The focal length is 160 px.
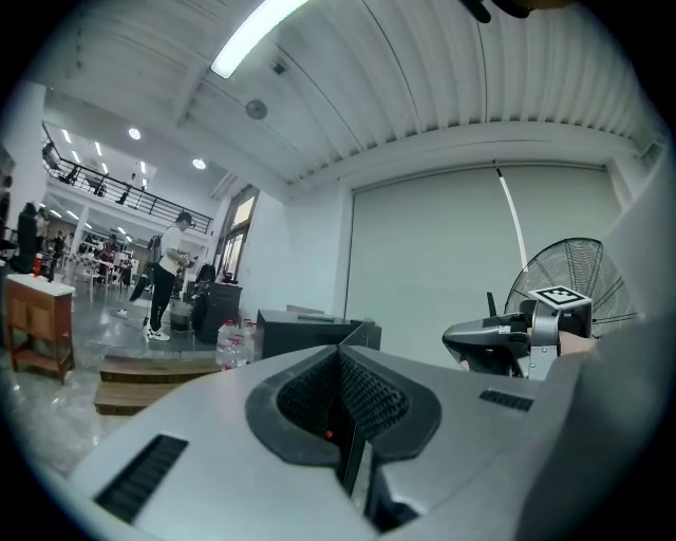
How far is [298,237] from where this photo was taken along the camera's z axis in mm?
2290

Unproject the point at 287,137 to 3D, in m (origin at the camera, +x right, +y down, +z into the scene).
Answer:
(-0.647, -1.708, 1.689)

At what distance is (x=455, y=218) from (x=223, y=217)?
7.622 m

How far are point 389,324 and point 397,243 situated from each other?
88.7cm

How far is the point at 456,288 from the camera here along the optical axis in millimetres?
1289

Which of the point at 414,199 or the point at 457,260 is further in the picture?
the point at 414,199

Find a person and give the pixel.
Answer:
[167, 276]

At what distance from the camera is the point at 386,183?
1946mm

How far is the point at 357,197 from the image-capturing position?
7.133ft

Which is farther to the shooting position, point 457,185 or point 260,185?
point 260,185

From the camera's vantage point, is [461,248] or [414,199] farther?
[414,199]

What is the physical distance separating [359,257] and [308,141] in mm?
1667

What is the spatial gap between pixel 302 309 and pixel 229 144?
2.514m

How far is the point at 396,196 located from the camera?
1.843 m

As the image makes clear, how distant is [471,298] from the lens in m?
1.194

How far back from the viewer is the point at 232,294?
87.79 inches

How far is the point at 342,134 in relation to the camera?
5.366ft

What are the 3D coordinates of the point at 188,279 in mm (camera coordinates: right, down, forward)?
(-5910, 413, 4993)
